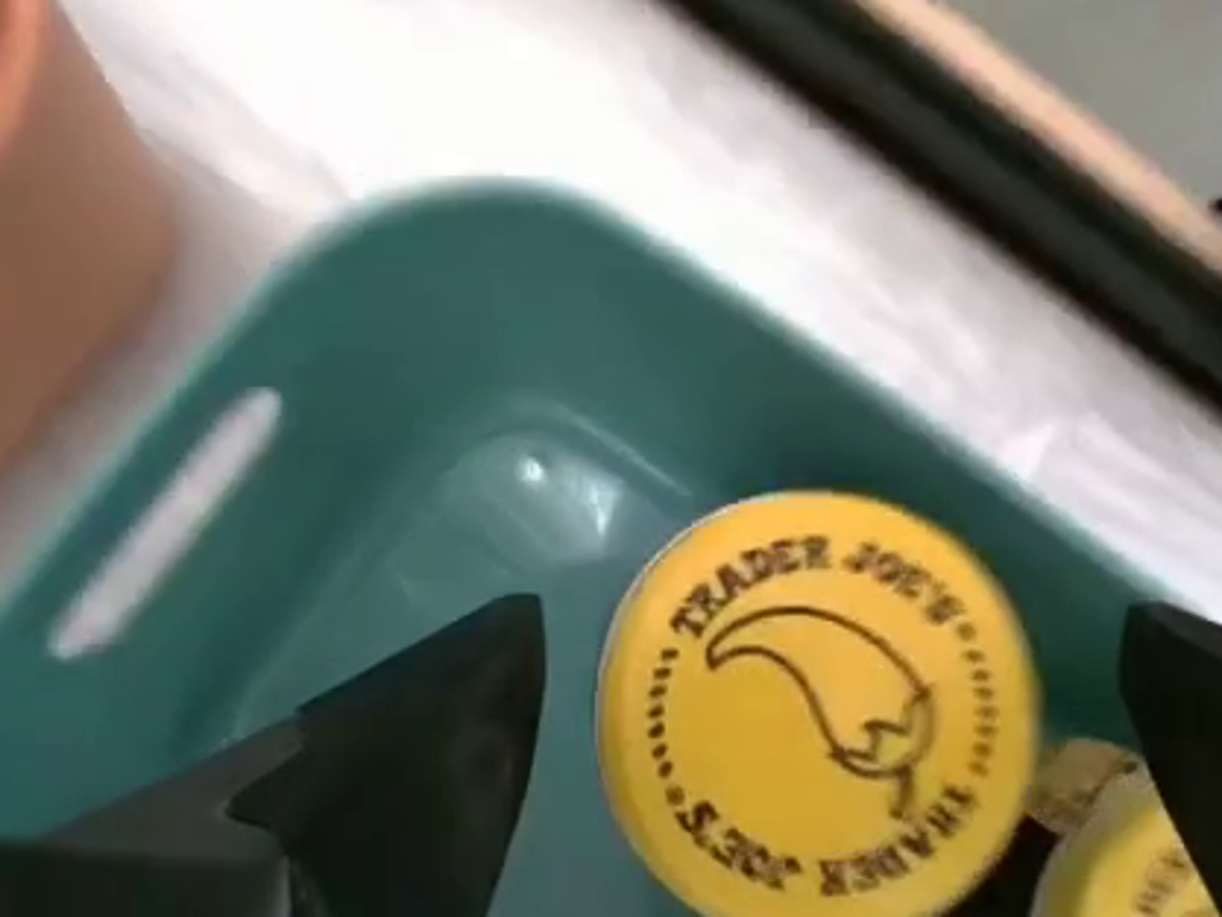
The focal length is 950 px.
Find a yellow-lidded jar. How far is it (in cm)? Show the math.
Pixel: (819, 678)
Endpoints: (599, 722), (1038, 722)
Span in pixels = 1038 - 599 = 439 px
Real span: about 4.9 cm
Distance = focal length * real span / span in pixels = 950 * 4.9 / 439 = 10.6 cm
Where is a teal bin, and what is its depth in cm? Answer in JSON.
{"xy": [499, 391], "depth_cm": 19.4}
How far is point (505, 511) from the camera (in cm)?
20.6
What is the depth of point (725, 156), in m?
0.233
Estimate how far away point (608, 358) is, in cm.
17.7
